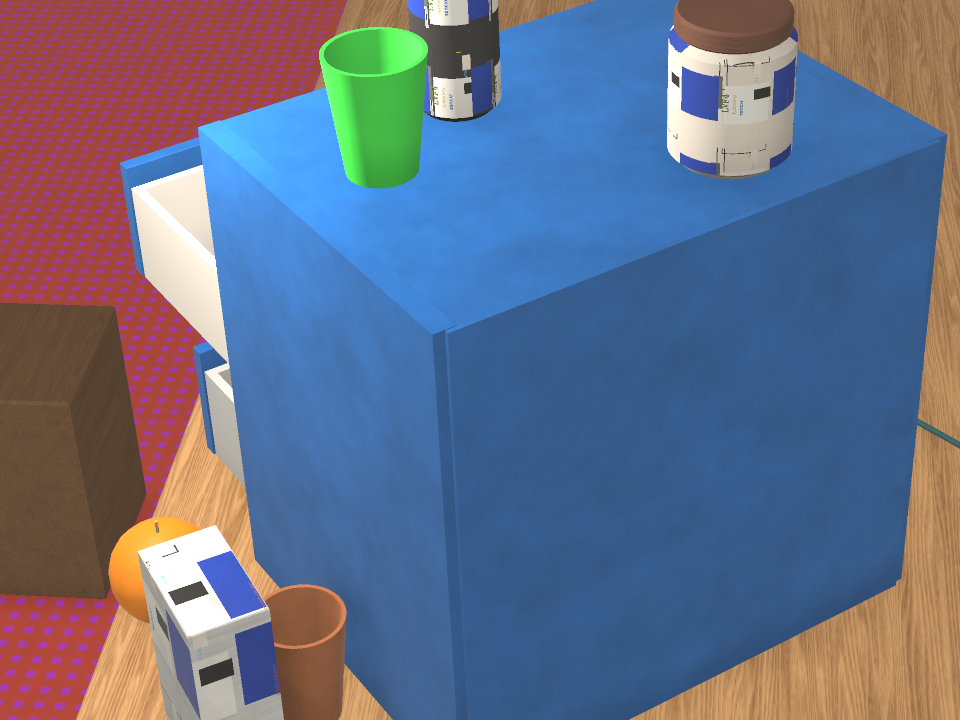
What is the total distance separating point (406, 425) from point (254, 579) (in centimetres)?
38.6

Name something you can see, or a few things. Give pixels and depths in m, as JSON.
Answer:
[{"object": "cup", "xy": [377, 102], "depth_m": 1.296}, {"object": "box", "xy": [209, 631], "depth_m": 1.343}]

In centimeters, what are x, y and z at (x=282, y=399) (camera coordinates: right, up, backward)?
(-13.9, -2.8, -145.8)

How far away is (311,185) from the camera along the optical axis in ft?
4.42

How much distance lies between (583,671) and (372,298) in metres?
0.33

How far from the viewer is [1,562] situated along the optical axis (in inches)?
116.40

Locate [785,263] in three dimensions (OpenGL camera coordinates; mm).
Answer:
(197, 62, -1337)

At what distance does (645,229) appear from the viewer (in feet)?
4.22

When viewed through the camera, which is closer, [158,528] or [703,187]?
[703,187]

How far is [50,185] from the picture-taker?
3956 millimetres

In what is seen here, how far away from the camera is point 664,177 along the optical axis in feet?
4.39

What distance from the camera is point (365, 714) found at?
1.50 metres

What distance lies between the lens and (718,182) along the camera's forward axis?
1331 millimetres

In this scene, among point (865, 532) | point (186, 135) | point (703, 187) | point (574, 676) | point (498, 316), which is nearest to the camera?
point (498, 316)

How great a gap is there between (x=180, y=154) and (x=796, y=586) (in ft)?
1.98

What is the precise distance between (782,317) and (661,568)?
194mm

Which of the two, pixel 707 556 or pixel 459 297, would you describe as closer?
pixel 459 297

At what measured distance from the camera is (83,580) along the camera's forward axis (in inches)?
116.49
